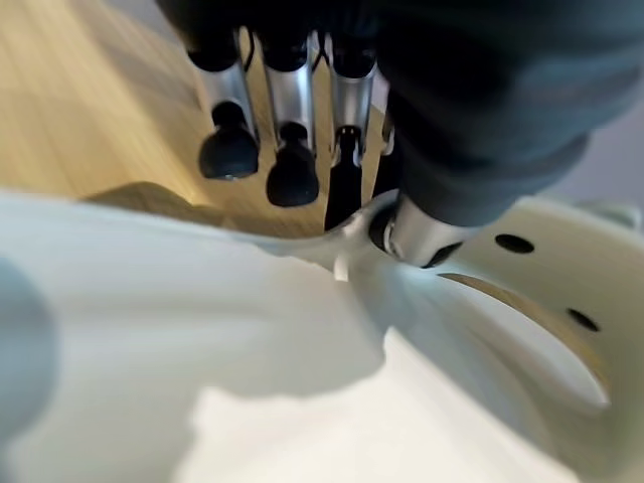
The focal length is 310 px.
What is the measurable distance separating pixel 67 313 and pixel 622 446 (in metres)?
0.225

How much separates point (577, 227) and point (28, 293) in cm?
18.2

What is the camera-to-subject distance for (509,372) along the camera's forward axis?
0.162 meters

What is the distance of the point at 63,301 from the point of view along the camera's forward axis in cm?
10.6

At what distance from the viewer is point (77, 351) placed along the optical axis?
9.9 centimetres

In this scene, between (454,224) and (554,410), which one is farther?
(554,410)

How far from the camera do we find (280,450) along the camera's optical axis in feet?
0.346

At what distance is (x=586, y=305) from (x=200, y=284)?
0.153m

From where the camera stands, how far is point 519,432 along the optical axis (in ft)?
0.462

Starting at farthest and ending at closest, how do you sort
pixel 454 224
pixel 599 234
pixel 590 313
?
pixel 590 313 → pixel 599 234 → pixel 454 224

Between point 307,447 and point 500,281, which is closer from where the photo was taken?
point 307,447

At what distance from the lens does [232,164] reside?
0.406 ft

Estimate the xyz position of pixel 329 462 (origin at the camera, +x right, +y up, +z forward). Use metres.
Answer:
(0.000, -0.070, 0.110)

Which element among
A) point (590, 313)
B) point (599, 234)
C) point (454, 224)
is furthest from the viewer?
point (590, 313)

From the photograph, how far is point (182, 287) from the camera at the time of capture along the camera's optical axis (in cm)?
12.5

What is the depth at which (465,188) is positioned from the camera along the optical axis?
69 mm

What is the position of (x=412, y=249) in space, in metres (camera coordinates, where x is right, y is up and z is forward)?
(0.027, 0.004, 0.100)

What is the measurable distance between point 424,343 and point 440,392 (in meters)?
0.023

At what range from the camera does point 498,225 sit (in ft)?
0.398

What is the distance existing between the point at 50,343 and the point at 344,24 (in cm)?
12.1

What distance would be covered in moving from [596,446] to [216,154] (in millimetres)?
204

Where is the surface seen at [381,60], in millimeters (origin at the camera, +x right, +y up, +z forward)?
(10, 36, 58)

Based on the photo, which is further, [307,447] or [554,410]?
[554,410]
